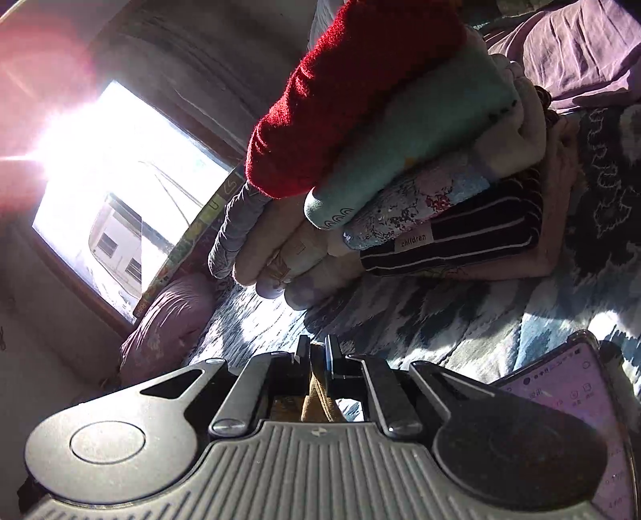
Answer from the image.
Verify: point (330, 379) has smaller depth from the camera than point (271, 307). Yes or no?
Yes

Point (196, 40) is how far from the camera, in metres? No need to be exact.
1.36 m

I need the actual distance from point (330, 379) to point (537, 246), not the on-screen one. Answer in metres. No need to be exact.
0.14 m

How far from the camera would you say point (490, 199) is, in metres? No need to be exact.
0.13 m

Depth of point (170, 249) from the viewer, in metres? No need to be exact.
1.78 m

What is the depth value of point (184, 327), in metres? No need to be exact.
1.34 m

